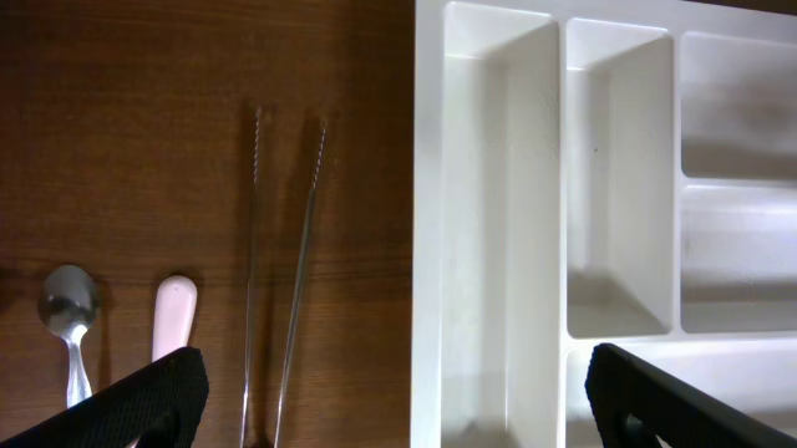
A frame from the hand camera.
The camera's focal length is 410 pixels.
I need the spoon located at (70, 298) at the thin metal utensil located at (311, 194). Do I move it left or right in the picture? -> right
As the frame is displayed, does the spoon located at (70, 298) sit down or up from the thin metal utensil located at (311, 194)? -> down
